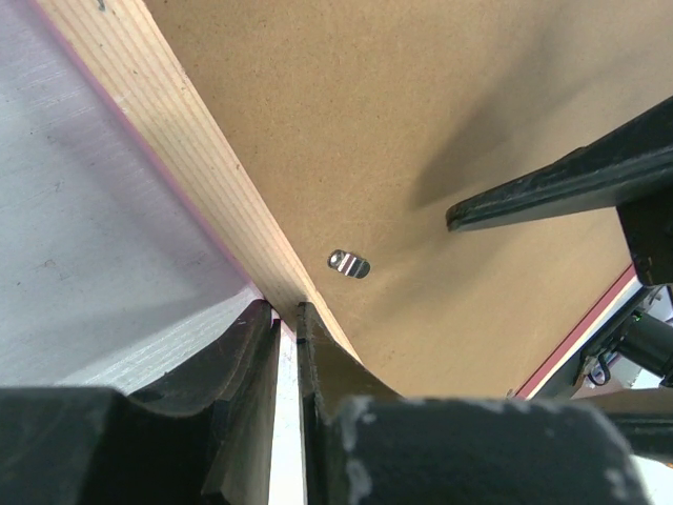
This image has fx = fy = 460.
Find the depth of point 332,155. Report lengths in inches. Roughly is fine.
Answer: 6 in.
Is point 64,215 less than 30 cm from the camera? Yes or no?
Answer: Yes.
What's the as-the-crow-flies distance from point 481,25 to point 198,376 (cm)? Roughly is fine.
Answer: 14 cm.
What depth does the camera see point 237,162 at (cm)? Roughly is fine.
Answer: 11 cm.
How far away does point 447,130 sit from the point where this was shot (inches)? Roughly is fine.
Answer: 7 in.
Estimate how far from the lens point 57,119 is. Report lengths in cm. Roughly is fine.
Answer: 9 cm.
